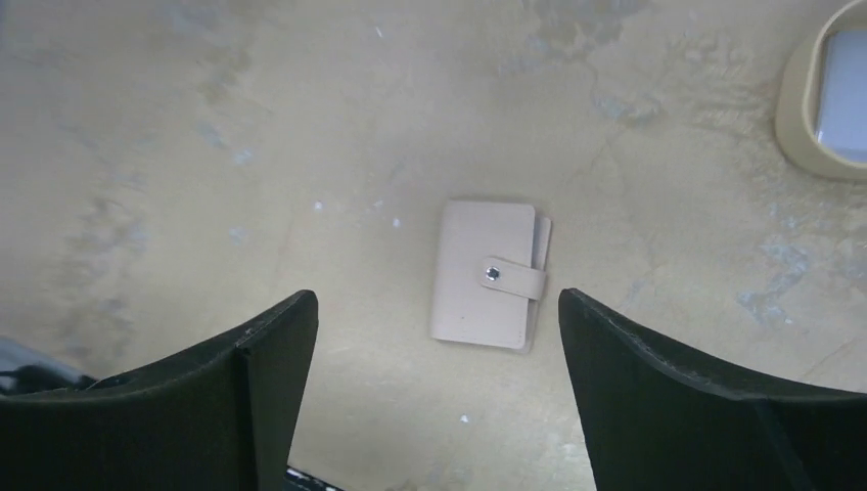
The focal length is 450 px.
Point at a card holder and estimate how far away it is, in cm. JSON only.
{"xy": [495, 234], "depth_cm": 32.4}
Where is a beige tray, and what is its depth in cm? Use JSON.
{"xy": [802, 147], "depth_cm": 27.0}
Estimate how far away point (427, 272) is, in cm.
35.4
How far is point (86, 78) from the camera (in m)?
0.429
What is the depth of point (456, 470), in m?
0.353
